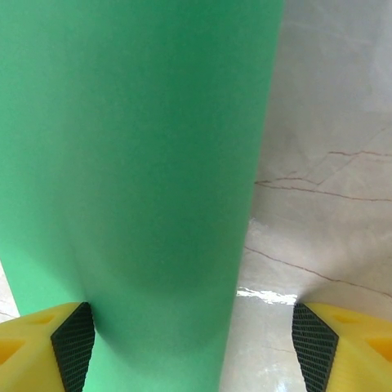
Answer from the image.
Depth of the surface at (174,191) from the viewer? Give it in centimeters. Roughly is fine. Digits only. 8
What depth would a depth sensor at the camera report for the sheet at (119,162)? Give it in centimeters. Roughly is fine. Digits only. 8
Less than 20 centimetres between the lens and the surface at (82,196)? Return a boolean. True
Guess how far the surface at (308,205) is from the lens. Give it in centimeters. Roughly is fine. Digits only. 7
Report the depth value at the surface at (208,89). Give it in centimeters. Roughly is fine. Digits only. 7
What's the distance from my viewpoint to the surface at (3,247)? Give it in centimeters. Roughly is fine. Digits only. 11
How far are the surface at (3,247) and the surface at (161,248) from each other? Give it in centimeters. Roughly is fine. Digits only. 6
